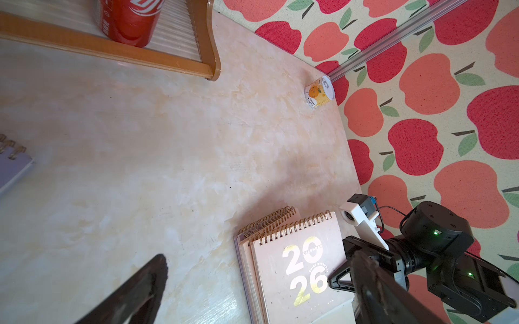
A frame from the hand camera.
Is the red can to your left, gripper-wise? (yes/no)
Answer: Yes
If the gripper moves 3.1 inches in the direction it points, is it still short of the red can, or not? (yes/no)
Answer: Yes
